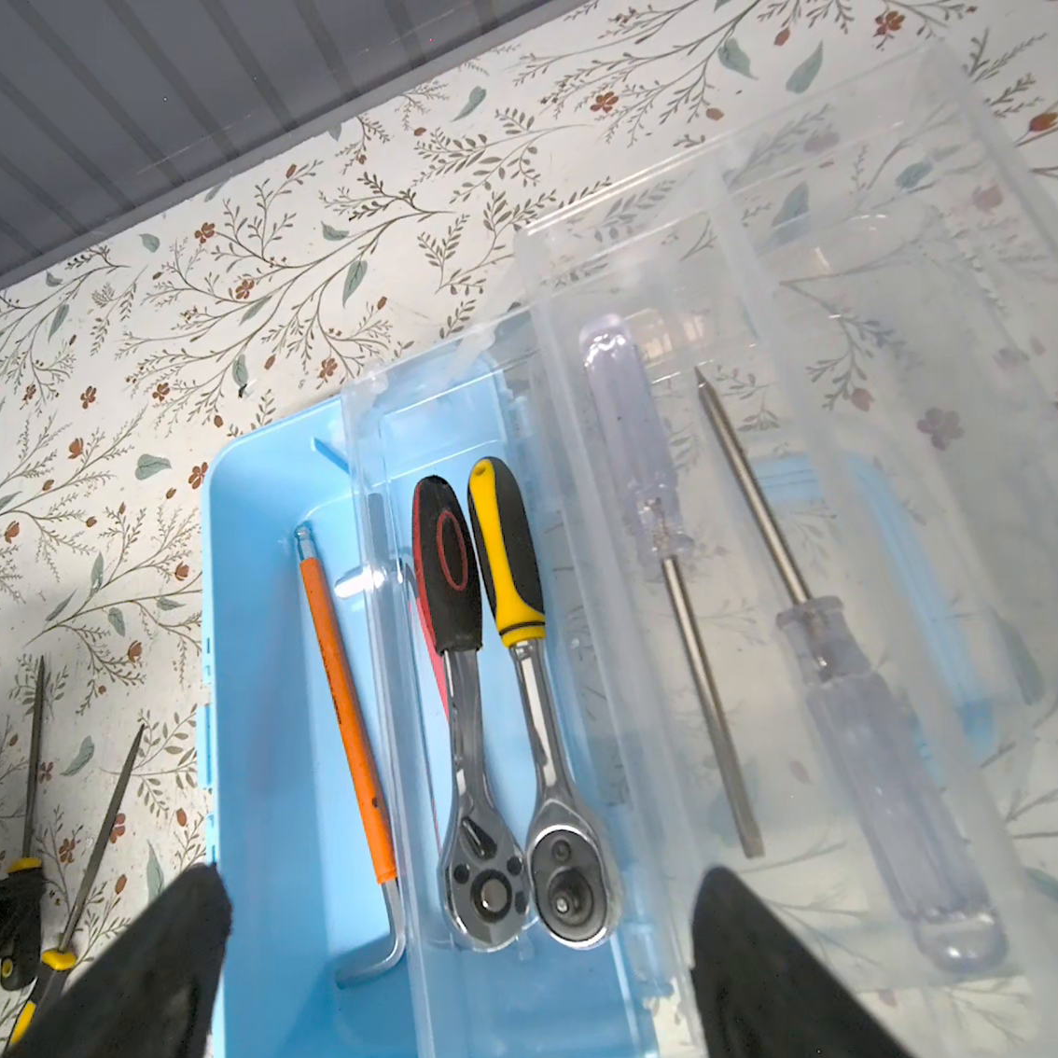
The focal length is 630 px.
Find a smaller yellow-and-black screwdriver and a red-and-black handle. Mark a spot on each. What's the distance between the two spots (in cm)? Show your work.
Smaller yellow-and-black screwdriver: at (50, 966), depth ~ 33.5 cm
Red-and-black handle: at (443, 542), depth ~ 22.4 cm
Gap in the image plane ~ 29.9 cm
Depth gap = 33.5 - 22.4 = 11.1 cm
Distance = sqrt(gap in the image plane**2 + depth gap**2) = sqrt(29.9**2 + 11.1**2) = 31.9 cm
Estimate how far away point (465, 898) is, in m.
0.185
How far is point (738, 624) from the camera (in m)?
0.159
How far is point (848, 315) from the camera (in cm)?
28.6
